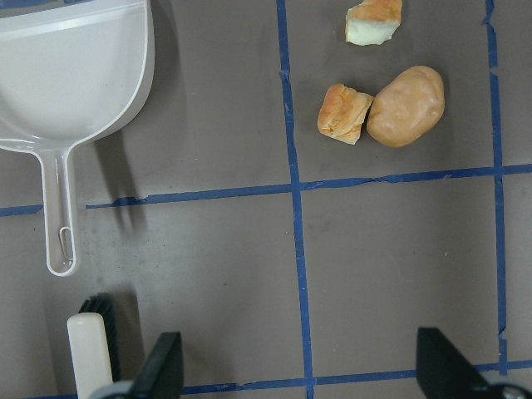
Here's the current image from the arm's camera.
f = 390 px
To line the tool tip up with the handle at (58, 193), do you move up or down in the image? Use a full sentence. Seen from the hand camera, aiming at the handle at (58, 193) calls for a shift up.
Please give the horizontal and the vertical move that line up the jaws with the white dustpan at (76, 62). Use a full sentence. The gripper is lined up with the white dustpan at (76, 62) once it moves 232 mm to the left and 182 mm up.
I'm aiming for the handle at (58, 193): left or right from here? Use a full sentence. The side of the gripper that the handle at (58, 193) is on is the left.
